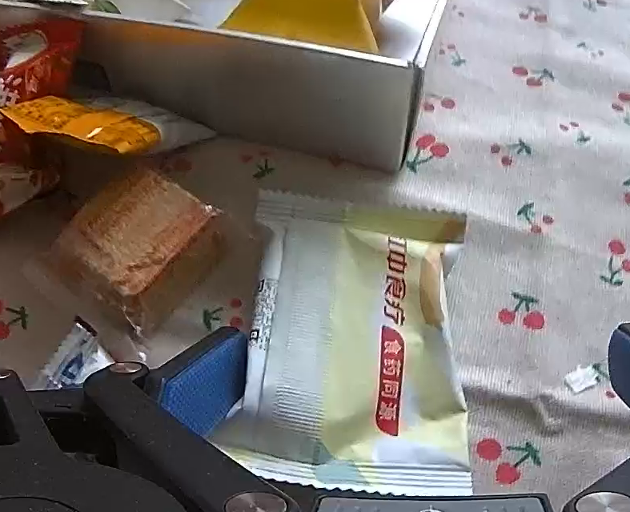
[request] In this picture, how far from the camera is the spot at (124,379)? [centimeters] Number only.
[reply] 9.5
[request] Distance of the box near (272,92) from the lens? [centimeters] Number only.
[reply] 18.2
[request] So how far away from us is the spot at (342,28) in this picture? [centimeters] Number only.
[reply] 18.2
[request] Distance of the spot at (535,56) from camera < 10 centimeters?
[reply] No.
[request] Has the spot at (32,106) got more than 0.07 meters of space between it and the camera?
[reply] Yes.
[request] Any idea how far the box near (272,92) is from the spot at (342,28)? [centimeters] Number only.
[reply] 3.1
